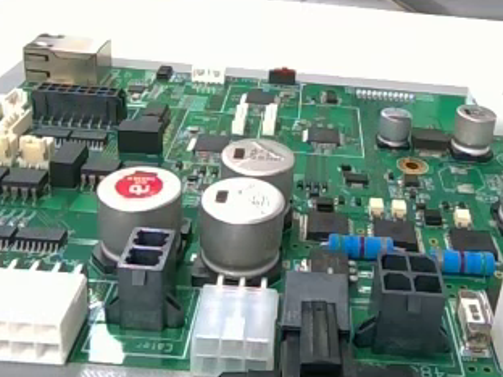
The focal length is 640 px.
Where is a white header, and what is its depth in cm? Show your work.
Position in the image: (234, 334)
Opposite edges: (192, 328), (274, 335)
Size in the image = √((274 - 192)² + (335 - 328)²) = 82 px
Real size ≈ 1.5 cm
Depth = focal length · real size / size in the image = 640 · 1.5 / 82 = 11.7 cm
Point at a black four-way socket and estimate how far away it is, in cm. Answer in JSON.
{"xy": [407, 295], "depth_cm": 12.1}
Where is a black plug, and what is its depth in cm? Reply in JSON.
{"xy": [315, 343], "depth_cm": 10.8}
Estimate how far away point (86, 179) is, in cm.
16.9
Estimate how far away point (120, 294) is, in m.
0.122
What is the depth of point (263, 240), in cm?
13.9
